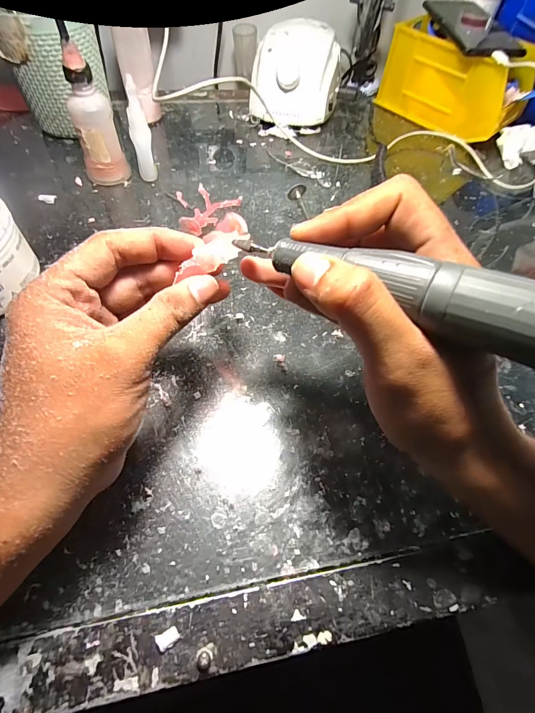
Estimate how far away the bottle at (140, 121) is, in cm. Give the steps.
Edges: (125, 74), (154, 182)
Physical size ≈ 10.9 cm
Size in the image = sqrt((154 - 125)^2 + (182 - 74)^2) = 112 px
Focal length ≈ 350 px
Depth = focal length * physical size / size in the image = 350 * 10.9 / 112 = 34.1 cm
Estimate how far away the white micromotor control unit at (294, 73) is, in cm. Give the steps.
Edges: (294, 18), (294, 128)
Physical size ≈ 13.8 cm
Size in the image = 128 - 18 = 110 px
Depth = focal length * physical size / size in the image = 350 * 13.8 / 110 = 43.9 cm
